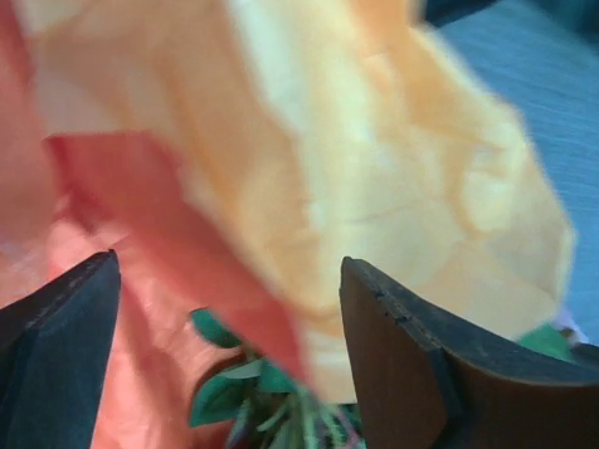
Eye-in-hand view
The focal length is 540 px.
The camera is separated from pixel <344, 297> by 14.9 cm.
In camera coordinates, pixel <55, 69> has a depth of 17.4 cm.
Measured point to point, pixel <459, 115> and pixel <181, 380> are 17.2 cm apart.
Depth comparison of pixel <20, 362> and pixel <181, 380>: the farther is pixel <181, 380>.
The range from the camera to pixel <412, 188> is 24.7 cm.
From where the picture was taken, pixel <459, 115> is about 22.1 cm away.
